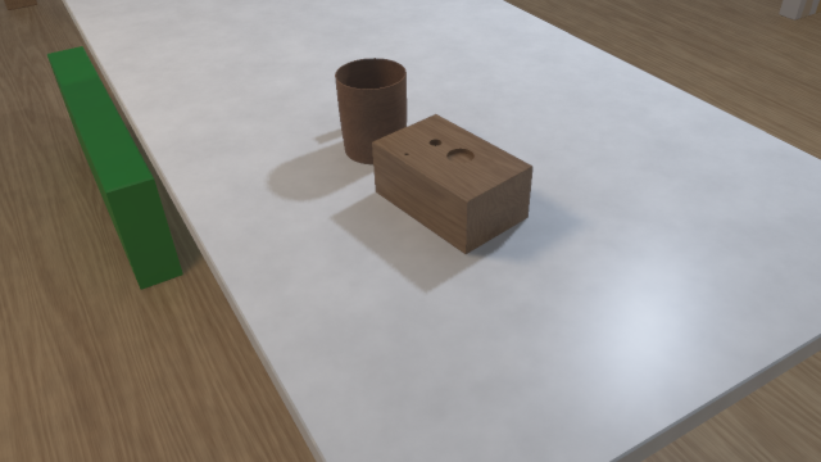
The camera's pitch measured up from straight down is 52°.
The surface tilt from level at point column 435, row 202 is 90°.
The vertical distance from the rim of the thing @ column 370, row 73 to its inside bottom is 10.2 cm.
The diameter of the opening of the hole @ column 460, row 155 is 3.1 cm.
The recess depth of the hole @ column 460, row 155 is 0.6 cm.
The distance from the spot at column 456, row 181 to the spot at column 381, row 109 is 16.6 cm.
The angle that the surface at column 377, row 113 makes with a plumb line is 1°.
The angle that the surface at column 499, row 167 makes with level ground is 0°.
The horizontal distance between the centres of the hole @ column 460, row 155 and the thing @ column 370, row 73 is 17.0 cm.
